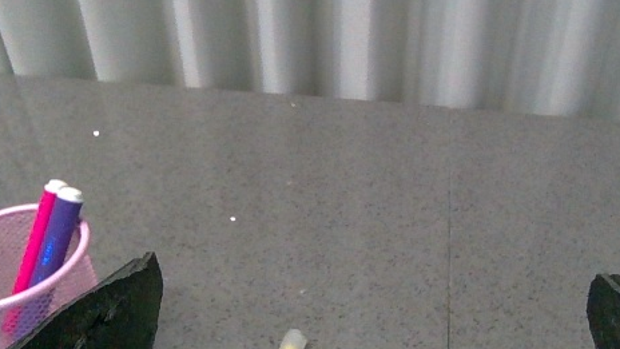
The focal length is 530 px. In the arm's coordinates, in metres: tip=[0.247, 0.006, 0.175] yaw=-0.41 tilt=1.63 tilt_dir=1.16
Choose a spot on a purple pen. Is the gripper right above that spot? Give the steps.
Purple pen: pixel (58, 237)
Where the gripper would land: below the image
Offset right in the image ~ -0.168 m
Offset up in the image ~ 0.169 m
Image right, in the arm's axes = (cos(yaw), sin(yaw)) = (cos(-0.41), sin(-0.41)) = (0.917, -0.399)
Image up, in the arm's axes = (-sin(yaw), cos(yaw)) = (0.399, 0.917)
Move = offset right * image right + offset up * image up = -0.168 * (0.917, -0.399) + 0.169 * (0.399, 0.917) = (-0.087, 0.222) m
New position = tip + move = (0.247, 0.006) + (-0.087, 0.222) = (0.160, 0.228) m
Distance to move = sqrt((-0.087)**2 + 0.222**2) = 0.238 m
Lined up (within 0.02 m)? 0.238 >= 0.02, so no
